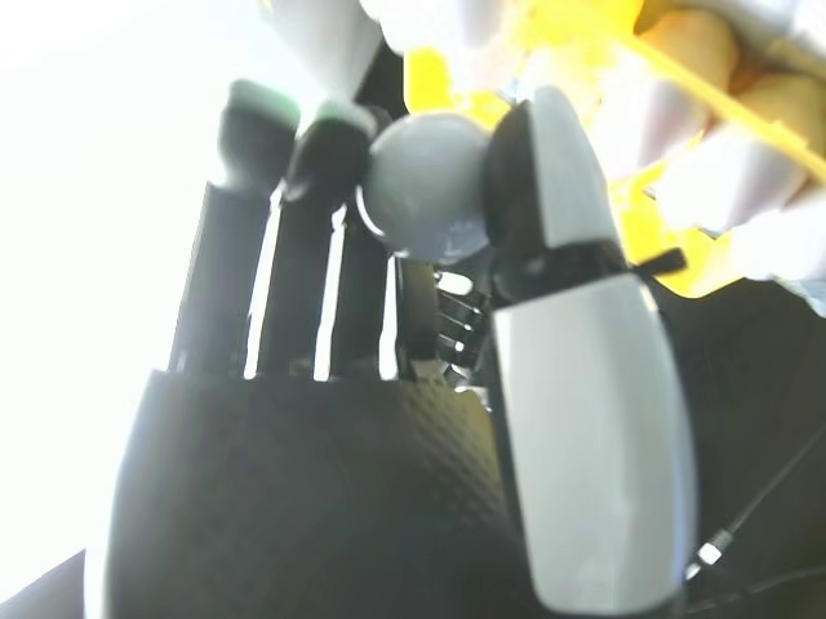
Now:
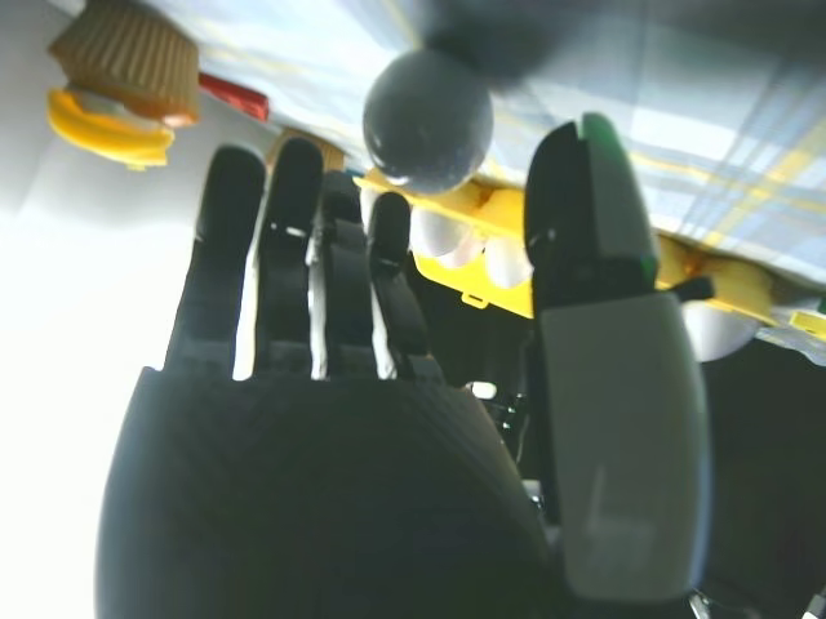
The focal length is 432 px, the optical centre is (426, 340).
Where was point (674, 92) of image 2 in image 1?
out of view
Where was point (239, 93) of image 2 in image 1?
out of view
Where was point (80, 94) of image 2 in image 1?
out of view
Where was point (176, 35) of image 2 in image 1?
out of view
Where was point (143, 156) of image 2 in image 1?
out of view
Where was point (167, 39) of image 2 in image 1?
out of view
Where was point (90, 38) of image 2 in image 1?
out of view
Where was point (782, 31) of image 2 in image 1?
out of view
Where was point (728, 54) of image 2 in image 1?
out of view
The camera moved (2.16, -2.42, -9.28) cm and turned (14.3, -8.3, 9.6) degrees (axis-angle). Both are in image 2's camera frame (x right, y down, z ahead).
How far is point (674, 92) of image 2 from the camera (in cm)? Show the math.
In image 1: out of view, so can't triangulate
Depth ≈ 11.7 cm
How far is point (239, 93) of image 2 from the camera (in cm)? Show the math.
In image 1: out of view, so can't triangulate
Depth ≈ 29.0 cm
